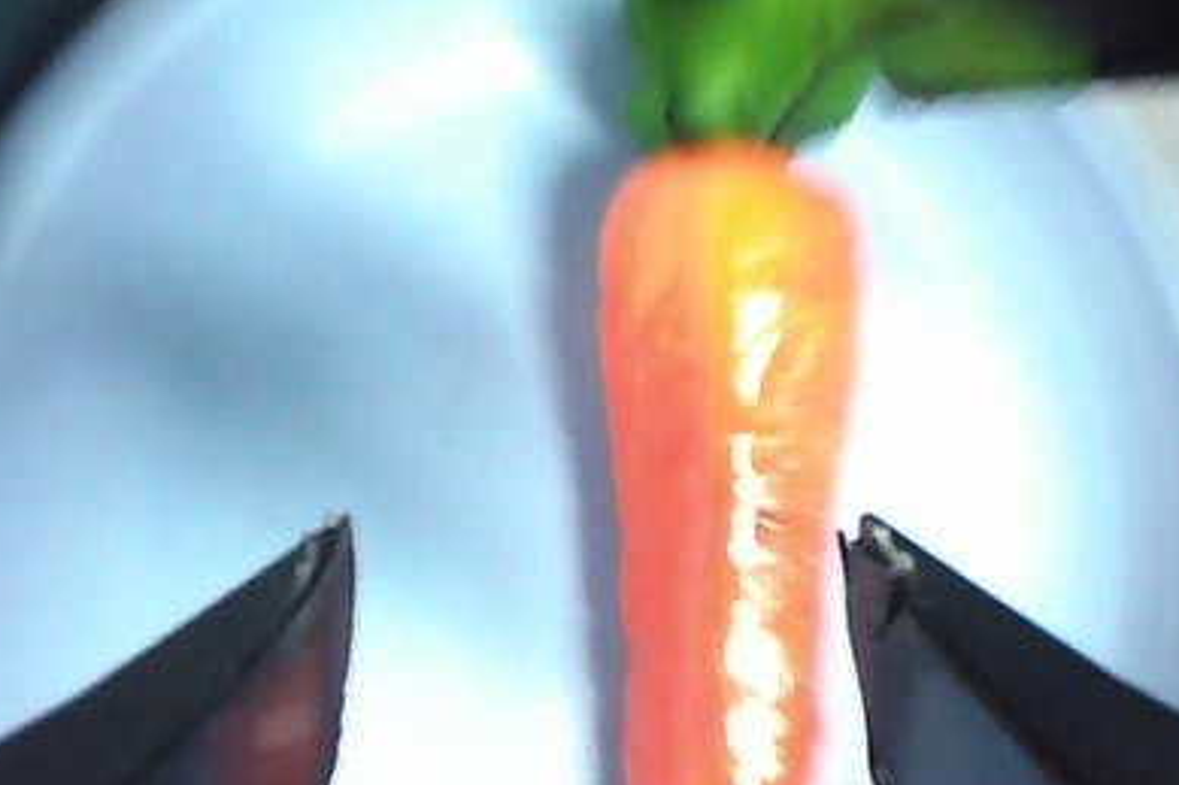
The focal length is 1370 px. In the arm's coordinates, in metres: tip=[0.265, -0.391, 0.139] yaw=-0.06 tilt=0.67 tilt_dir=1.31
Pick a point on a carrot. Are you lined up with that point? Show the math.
Carrot: pixel (728, 468)
Going straight down, the gripper lands at: (503, 633)
Offset right in the picture: about 0.031 m
Offset up in the picture: about 0.023 m
Picture right, in the arm's axes = (cos(yaw), sin(yaw)) = (cos(-0.06), sin(-0.06)) = (0.998, -0.060)
Picture up, in the arm's axes = (-sin(yaw), cos(yaw)) = (0.060, 0.998)
Move = offset right * picture right + offset up * picture up = 0.031 * (0.998, -0.060) + 0.023 * (0.060, 0.998) = (0.032, 0.021) m
New position = tip + move = (0.265, -0.391) + (0.032, 0.021) = (0.297, -0.370) m
Length of the move = sqrt(0.032^2 + 0.021^2) = 0.038 m
Lined up (within 0.02 m)? 0.038 >= 0.02, so no
